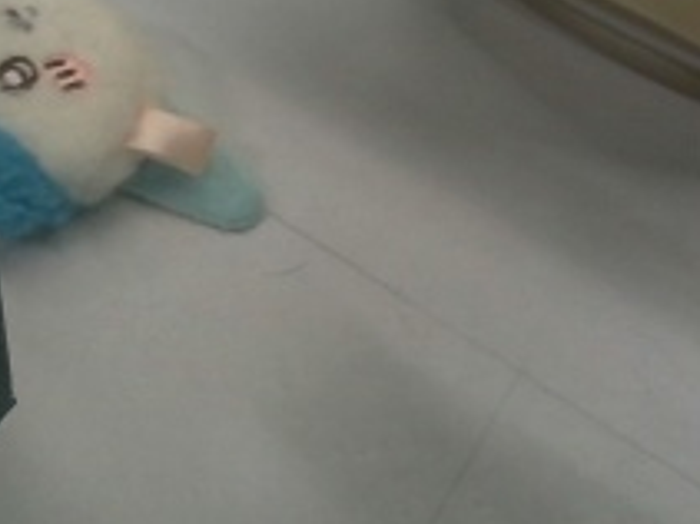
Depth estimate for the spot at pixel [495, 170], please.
6.7 inches
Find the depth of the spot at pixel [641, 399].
5.9 inches
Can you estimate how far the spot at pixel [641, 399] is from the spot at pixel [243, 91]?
4.4 inches
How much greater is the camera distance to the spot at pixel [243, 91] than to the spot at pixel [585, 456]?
1.2 inches
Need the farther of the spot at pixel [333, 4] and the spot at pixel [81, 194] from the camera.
the spot at pixel [333, 4]
